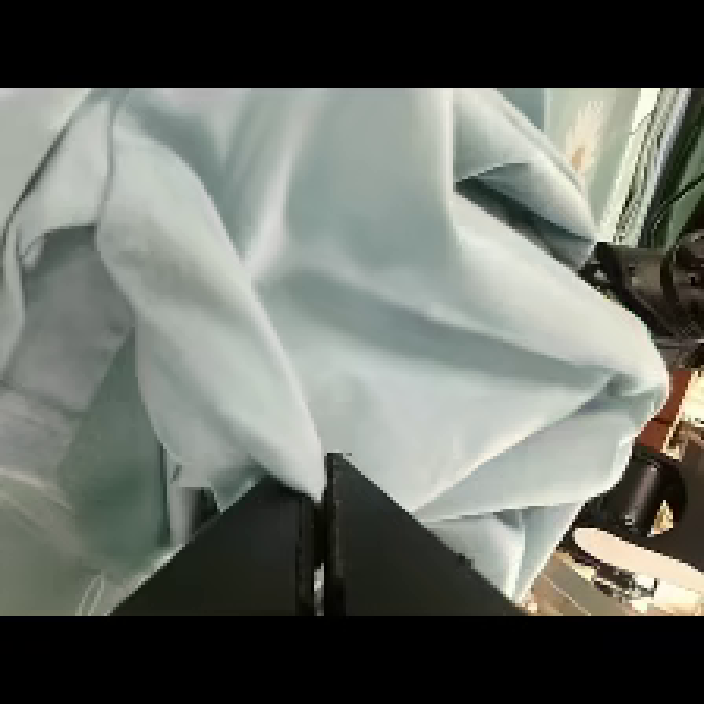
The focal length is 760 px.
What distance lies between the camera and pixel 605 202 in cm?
74.4

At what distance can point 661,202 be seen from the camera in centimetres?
85.8

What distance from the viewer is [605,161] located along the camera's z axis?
0.68 m

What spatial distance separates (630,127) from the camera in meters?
0.72

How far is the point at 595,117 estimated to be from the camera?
60.5 centimetres
